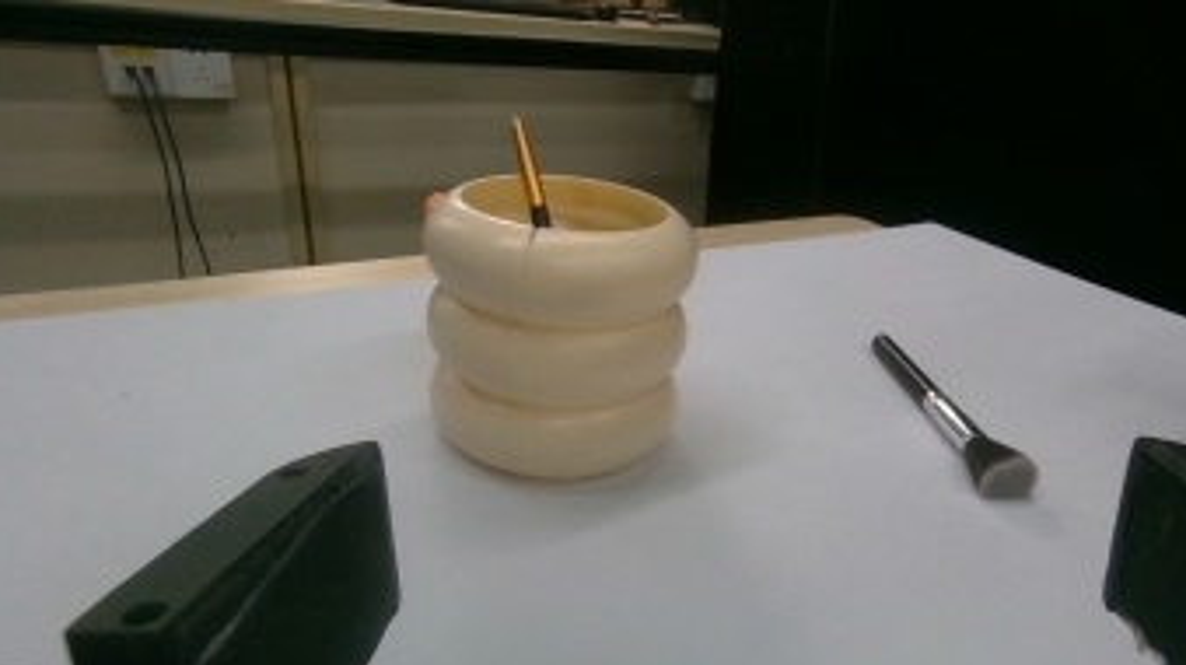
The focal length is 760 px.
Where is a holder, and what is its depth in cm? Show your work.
Position in the image: (561, 323)
Edge pixels: (428, 327), (683, 327)
Span in the image = 683 − 428 = 255 px
True span ≈ 9.6 cm
Depth = focal length × true span / span in the image = 760 × 9.6 / 255 = 28.6 cm
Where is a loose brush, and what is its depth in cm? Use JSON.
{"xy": [949, 414], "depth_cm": 36.9}
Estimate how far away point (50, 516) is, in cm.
25.1
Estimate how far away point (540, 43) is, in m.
1.159
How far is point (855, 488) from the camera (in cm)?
32.2
